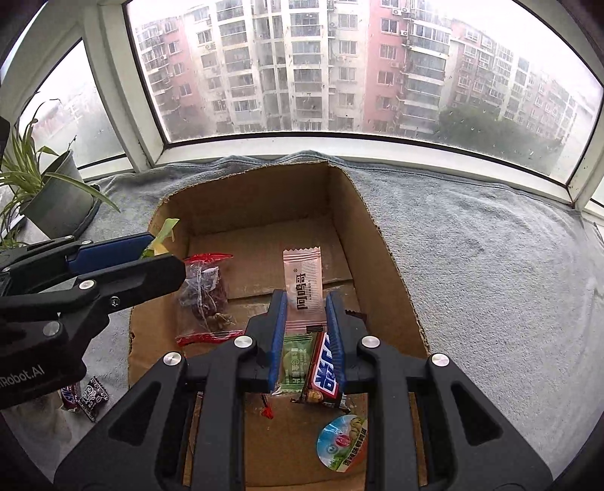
Input: Is the distance from the camera to the surface at <159, 137> greater than the distance to the surface at <291, 44>?
Output: Yes
Input: Is the distance from the camera to the surface at <189, 82> greater than the distance to the surface at <466, 358>?
Output: Yes
Input: Is the distance from the camera to the surface at <129, 203> greater than the distance to the surface at <129, 234>?
Output: Yes
Input: Let me know whether the surface at <157, 130> is farther from the camera than 5.5 in.
Output: Yes
Input: What is the true 3D distance from the surface at <157, 130> to the surface at <189, 82>? (Unit: inches) Round it. Tell me briefly.
Output: Just about 4 in.
Input: Based on this photo, what's the distance between the surface at <466, 358> and the surface at <291, 44>? (Unit: inches) Round it. Tell me briefly.
Output: About 15 in.
Input: The surface at <159, 137> from the surface at <129, 234>, distance? (Unit: inches) Round it. Tell me briefly.
Output: That's roughly 7 in.
